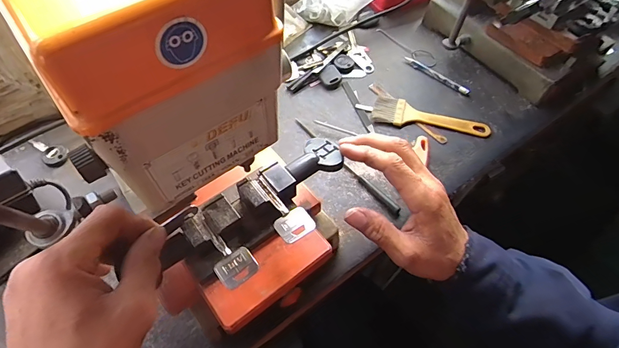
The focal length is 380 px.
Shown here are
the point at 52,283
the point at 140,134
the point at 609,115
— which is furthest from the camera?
the point at 609,115

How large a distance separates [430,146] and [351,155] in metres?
0.17

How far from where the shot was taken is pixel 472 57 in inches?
20.99

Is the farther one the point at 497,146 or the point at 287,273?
the point at 497,146

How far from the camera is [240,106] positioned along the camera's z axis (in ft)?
0.74

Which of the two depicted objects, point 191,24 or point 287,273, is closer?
point 191,24

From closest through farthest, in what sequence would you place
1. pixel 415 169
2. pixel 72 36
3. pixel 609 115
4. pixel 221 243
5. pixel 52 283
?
pixel 72 36
pixel 52 283
pixel 221 243
pixel 415 169
pixel 609 115

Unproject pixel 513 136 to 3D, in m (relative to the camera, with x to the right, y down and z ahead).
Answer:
(0.248, -0.045, 0.461)

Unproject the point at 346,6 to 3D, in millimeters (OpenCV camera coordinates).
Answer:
(53, -243, 550)

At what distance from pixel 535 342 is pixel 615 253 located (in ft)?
2.13

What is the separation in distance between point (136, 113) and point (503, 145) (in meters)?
0.42

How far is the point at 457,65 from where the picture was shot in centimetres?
53.4

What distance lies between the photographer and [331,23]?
1.852ft

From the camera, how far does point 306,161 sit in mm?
330

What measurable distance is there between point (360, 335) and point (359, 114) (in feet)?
1.13

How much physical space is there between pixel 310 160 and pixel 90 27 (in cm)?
21.0

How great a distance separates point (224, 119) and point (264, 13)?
0.215 feet

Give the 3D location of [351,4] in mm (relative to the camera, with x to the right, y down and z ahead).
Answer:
(61, -246, 552)

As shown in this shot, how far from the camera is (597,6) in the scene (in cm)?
44.7

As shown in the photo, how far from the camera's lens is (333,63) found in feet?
1.75

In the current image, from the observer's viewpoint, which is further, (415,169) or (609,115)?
(609,115)

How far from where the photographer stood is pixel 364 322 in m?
0.59

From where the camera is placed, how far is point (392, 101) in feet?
1.63
